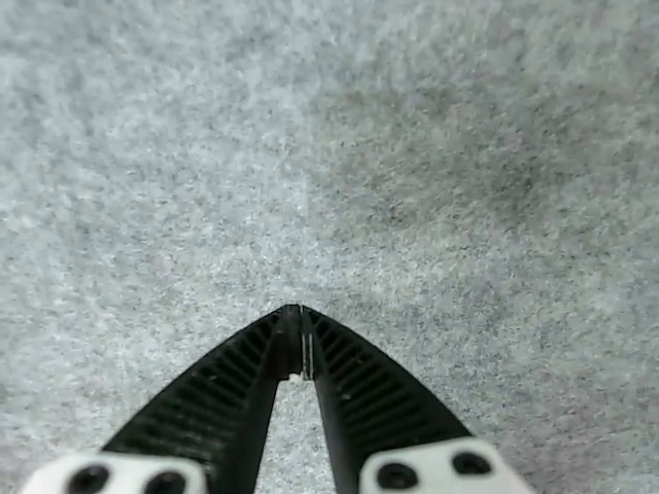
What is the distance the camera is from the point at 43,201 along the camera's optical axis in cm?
12.9

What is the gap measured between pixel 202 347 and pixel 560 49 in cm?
13.5

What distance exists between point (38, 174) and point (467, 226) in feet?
0.393

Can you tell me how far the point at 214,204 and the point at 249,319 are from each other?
4.3 cm

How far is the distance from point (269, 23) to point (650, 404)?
0.637 feet

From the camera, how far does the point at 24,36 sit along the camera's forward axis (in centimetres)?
10.7

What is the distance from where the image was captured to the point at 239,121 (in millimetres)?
119

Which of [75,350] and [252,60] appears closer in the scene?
[252,60]

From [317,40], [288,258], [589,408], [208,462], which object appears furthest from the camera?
[589,408]

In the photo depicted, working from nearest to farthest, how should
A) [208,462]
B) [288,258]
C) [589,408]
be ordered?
[208,462] < [288,258] < [589,408]

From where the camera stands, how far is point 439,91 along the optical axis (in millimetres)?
116

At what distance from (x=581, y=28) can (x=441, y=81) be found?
0.033 m

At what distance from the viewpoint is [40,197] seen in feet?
0.423

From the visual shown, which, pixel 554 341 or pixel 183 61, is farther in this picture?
pixel 554 341

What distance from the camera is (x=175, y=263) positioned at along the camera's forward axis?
0.141 metres

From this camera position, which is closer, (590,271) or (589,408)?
(590,271)

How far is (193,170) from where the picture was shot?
0.413ft

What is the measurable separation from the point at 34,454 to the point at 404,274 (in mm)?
165

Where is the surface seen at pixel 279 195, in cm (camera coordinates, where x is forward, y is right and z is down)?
(13.0, -1.0, -1.3)

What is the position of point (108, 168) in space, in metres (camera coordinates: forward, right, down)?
(0.125, -0.055, -0.019)

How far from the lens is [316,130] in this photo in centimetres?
12.1

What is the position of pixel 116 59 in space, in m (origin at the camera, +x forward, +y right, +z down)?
(0.111, -0.047, -0.043)

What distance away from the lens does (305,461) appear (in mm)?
192
